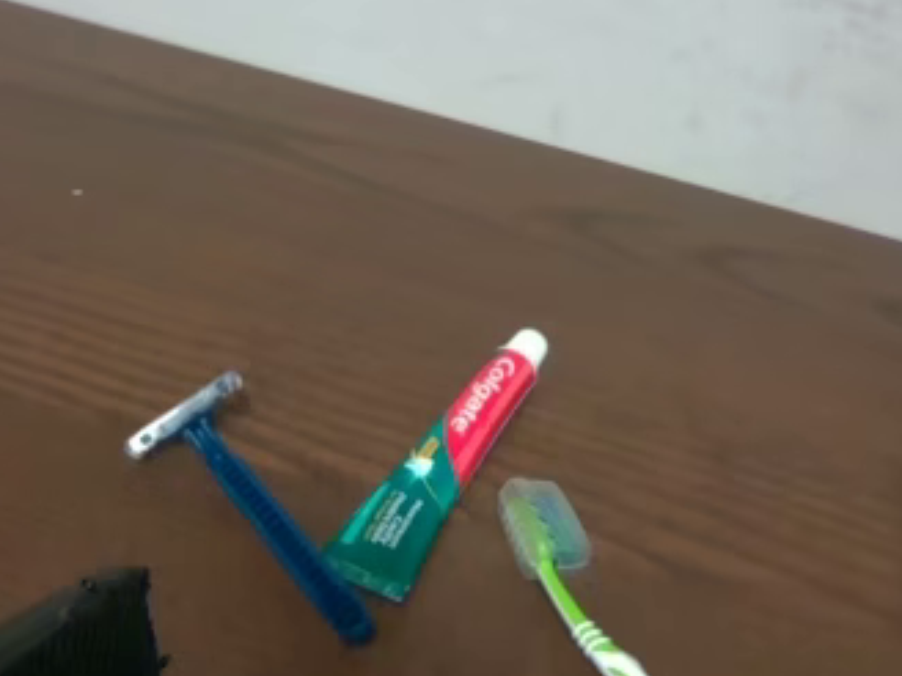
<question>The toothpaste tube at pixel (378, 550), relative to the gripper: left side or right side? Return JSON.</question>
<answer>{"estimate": "left"}</answer>
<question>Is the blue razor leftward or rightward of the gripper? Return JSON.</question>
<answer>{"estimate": "left"}</answer>
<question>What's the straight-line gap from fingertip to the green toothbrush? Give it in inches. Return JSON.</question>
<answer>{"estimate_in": 8.9}</answer>
